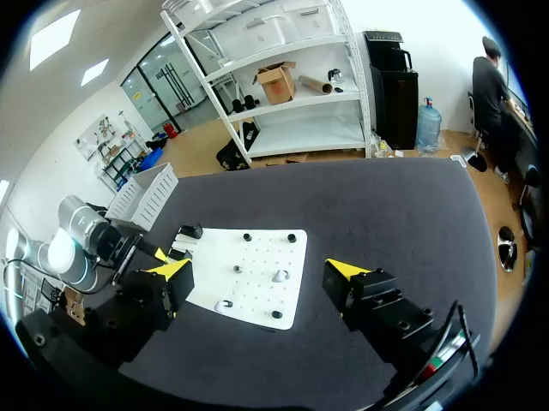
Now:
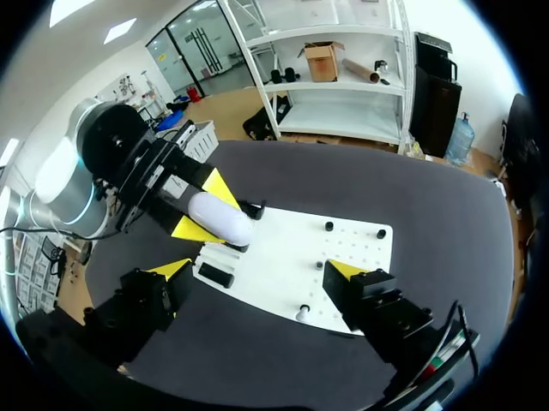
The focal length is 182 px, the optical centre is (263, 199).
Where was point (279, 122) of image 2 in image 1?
[248, 149]
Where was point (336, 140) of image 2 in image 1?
[304, 156]
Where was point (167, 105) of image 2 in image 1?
[147, 144]
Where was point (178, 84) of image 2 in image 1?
[155, 121]
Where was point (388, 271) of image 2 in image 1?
[300, 270]
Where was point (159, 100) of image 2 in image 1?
[138, 139]
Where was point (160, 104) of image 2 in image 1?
[140, 142]
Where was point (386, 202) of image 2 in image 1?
[302, 209]
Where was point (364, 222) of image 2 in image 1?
[279, 230]
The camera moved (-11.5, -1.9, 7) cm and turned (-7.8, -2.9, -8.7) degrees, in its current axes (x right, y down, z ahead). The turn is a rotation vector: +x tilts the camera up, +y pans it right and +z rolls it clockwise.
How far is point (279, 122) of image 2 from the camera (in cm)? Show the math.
Same point in image 1: (248, 149)
Lens distortion: too large to triangulate
Depth by eye ≈ 160.8 cm
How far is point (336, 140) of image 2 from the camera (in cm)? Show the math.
Same point in image 1: (304, 156)
Lens distortion: too large to triangulate
Depth by eye ≈ 139.8 cm
